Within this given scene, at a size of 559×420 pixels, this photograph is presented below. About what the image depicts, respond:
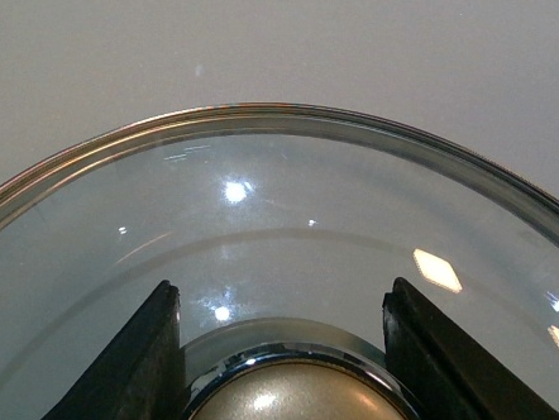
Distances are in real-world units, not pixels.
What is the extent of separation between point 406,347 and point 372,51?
8.21 inches

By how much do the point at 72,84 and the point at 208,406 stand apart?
216 millimetres

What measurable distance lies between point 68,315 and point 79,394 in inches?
4.92

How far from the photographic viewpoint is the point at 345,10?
0.282 meters

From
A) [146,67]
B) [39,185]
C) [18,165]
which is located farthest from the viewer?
[146,67]

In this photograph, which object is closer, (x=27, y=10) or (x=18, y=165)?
(x=18, y=165)

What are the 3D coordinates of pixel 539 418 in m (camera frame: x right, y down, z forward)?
(0.033, 0.027, 0.069)

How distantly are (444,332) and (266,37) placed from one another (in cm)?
21.9

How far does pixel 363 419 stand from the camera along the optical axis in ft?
0.254

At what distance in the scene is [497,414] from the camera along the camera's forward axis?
69 millimetres

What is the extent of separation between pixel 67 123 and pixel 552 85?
9.30 inches

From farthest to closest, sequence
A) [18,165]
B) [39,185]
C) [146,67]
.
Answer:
[146,67] > [18,165] > [39,185]

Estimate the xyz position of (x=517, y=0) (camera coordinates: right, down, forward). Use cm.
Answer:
(13.3, -11.7, 28.9)

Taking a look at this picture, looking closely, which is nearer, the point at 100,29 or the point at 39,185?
the point at 39,185

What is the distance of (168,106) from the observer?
0.240m

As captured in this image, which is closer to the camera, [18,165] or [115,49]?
[18,165]

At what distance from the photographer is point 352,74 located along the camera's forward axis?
0.841 ft

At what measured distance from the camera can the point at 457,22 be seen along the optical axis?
0.915ft

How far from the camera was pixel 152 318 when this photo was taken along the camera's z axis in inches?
3.25

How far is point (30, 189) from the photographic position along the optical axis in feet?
0.495

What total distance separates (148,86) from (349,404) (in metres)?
0.206

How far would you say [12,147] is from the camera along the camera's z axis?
0.735ft

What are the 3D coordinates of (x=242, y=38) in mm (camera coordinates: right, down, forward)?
(-20, -92, 268)
